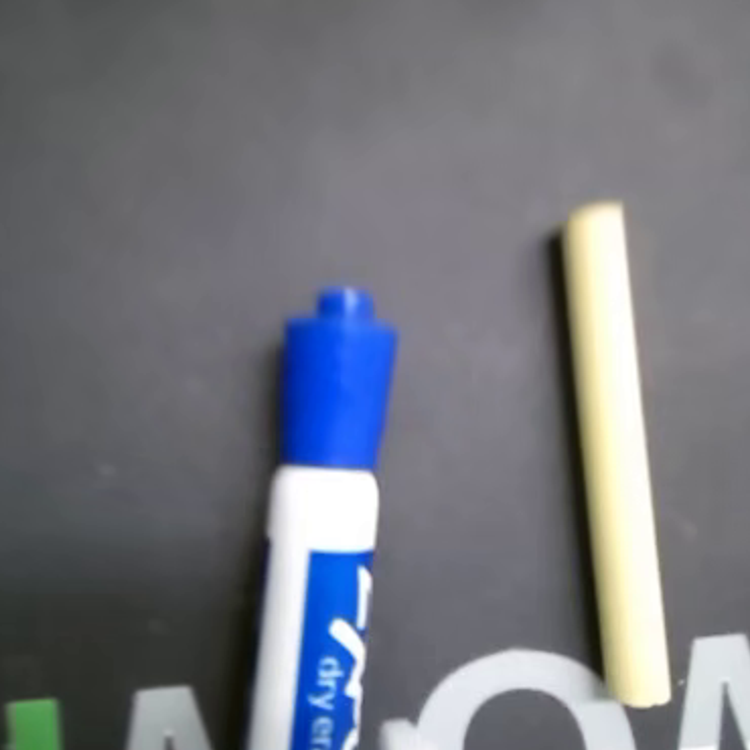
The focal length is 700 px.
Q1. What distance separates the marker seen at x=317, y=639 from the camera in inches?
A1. 4.0 inches.

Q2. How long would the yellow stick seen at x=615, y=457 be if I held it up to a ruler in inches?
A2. 3.1 inches.

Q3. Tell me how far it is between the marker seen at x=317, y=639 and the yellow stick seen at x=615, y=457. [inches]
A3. 2.2 inches.

